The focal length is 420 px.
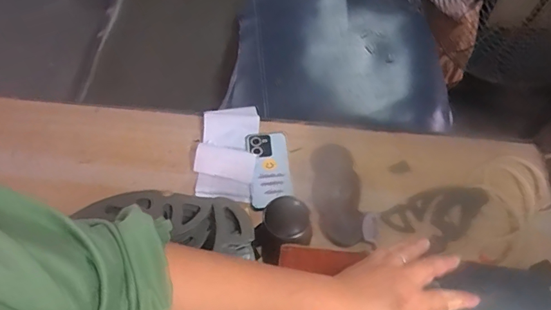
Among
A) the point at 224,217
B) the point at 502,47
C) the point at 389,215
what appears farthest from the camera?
the point at 502,47

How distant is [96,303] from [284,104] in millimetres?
975

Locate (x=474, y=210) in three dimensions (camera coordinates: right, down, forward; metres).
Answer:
(0.365, 0.102, 0.778)

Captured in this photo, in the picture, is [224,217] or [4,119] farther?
[4,119]

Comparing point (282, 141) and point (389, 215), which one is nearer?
point (389, 215)

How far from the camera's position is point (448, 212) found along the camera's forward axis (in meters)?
0.780

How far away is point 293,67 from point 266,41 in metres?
0.134

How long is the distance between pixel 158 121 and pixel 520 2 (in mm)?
1341

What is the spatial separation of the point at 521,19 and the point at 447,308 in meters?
1.484

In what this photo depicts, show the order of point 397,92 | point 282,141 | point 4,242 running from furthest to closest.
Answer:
point 397,92 → point 282,141 → point 4,242

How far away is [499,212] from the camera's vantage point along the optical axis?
0.774 m

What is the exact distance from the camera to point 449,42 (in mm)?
1653

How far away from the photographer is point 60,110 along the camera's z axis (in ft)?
3.020

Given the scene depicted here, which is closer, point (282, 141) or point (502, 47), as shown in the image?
point (282, 141)

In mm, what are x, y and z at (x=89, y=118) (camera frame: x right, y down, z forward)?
(-403, -80, 922)

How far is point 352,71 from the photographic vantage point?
126.4 cm

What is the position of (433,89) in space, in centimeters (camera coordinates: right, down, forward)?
(46.9, -19.4, 126.0)

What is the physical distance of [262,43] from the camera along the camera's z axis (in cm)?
133.3

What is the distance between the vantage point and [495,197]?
0.782m

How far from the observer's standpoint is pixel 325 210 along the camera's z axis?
0.762 meters

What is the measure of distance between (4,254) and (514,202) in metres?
0.805

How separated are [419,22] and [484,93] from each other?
504mm

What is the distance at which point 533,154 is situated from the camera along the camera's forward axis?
845 mm
